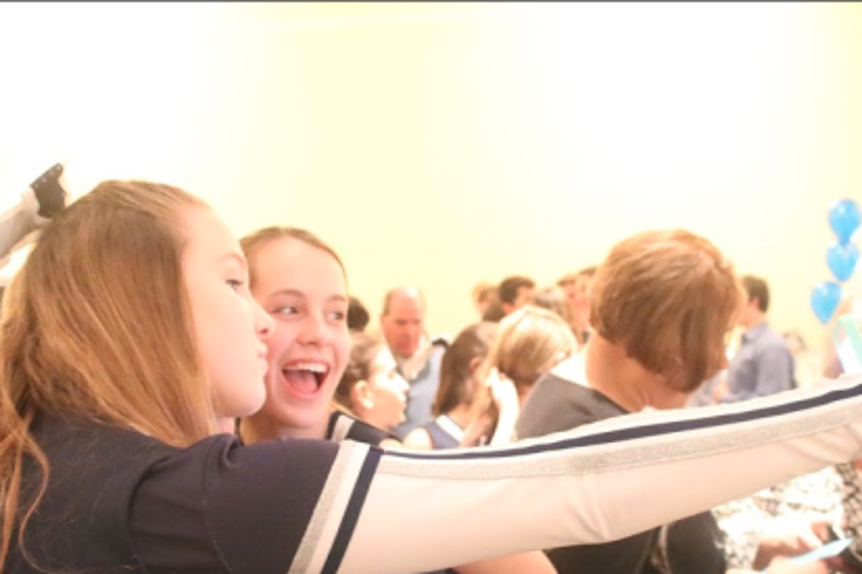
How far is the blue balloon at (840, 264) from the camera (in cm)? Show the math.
Opposite edges: (843, 244), (843, 281)
Actual size ≈ 18.2 cm
Size in pixels = 281 − 244 = 37 px
Focal length ≈ 1030 px
Distance = focal length × actual size / size in pixels = 1030 × 18.2 / 37 = 506.6 cm
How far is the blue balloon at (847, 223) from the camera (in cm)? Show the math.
Opposite edges: (844, 198), (844, 243)
Actual size ≈ 23.2 cm
Size in pixels = 243 − 198 = 45 px
Distance = focal length × actual size / size in pixels = 1030 × 23.2 / 45 = 531.0 cm
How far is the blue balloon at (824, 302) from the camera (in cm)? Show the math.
Opposite edges: (826, 281), (825, 323)
Actual size ≈ 21.8 cm
Size in pixels = √((826 − 825)² + (323 − 281)²) = 42 px
Distance = focal length × actual size / size in pixels = 1030 × 21.8 / 42 = 534.6 cm
